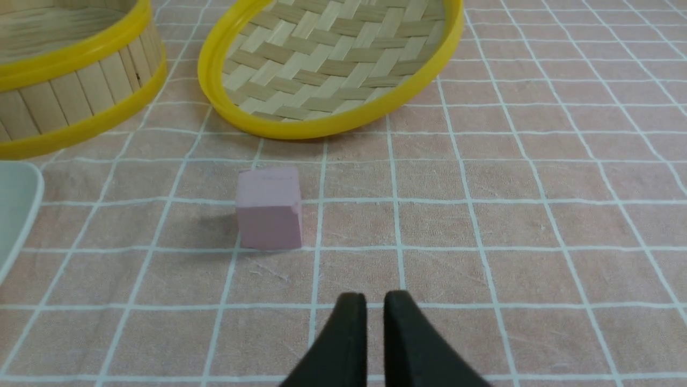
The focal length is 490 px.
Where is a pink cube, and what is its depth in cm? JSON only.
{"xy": [268, 192], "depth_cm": 27.1}
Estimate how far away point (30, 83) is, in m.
0.323
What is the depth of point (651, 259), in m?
0.281
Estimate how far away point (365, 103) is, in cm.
34.7
